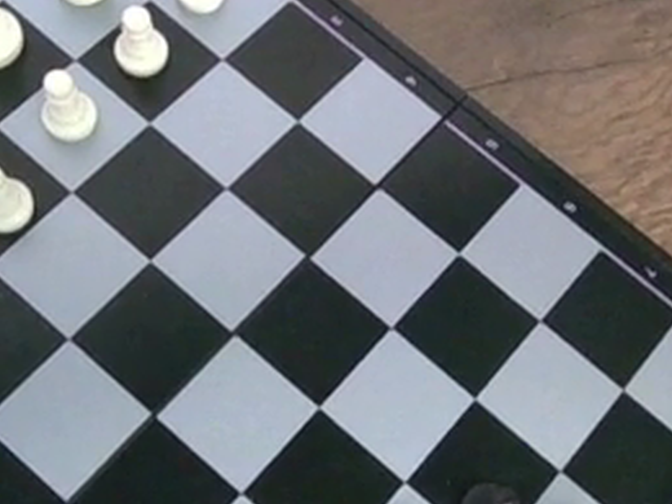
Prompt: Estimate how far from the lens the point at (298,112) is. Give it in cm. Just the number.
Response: 31.9

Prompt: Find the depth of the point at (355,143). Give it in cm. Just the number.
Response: 31.6

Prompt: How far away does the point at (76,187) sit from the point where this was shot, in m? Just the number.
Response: 0.304

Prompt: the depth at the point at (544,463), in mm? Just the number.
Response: 282

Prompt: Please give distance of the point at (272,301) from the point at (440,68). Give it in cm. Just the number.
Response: 10.7

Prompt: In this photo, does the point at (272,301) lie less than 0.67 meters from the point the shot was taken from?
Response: yes

